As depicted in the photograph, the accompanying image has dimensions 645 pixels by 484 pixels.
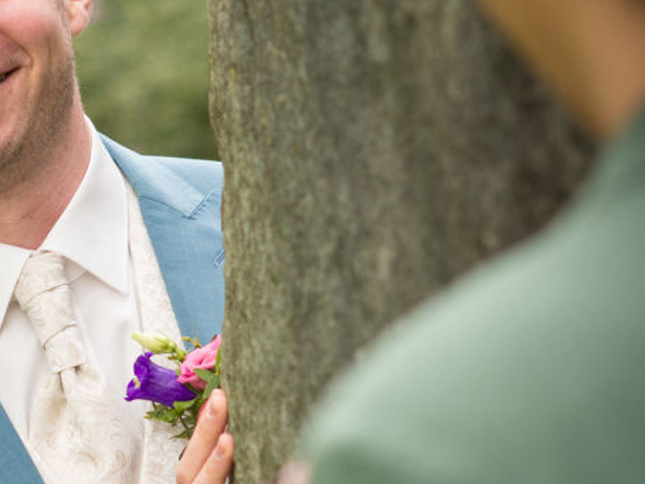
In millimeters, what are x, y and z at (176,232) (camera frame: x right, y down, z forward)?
(-312, -21, 3510)

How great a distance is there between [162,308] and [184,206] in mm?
282

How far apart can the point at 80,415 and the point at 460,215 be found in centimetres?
136

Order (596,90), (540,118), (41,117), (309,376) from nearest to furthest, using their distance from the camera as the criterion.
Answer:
(596,90) < (540,118) < (309,376) < (41,117)

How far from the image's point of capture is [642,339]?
110 centimetres

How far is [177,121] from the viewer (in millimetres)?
12278

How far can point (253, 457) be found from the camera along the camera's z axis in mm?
2616

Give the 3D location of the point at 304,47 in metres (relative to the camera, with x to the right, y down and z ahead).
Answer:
(-0.03, -0.28, 2.36)

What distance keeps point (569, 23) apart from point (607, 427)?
0.36 meters

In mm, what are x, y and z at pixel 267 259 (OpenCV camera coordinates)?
(-85, 26, 2525)

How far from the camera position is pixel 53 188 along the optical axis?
135 inches

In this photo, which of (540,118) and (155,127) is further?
(155,127)

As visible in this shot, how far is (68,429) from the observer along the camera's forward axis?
3.14 metres

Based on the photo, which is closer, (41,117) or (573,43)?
(573,43)

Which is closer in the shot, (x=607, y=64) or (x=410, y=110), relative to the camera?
(x=607, y=64)

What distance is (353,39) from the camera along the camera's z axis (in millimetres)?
2225

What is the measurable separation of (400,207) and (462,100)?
177 millimetres

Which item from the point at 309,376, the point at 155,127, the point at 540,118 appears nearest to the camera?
the point at 540,118

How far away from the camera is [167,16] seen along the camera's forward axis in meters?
12.8

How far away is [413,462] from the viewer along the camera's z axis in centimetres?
112

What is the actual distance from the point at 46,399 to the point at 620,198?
2100 mm

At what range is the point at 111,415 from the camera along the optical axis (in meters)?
3.15

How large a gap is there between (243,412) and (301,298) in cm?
37
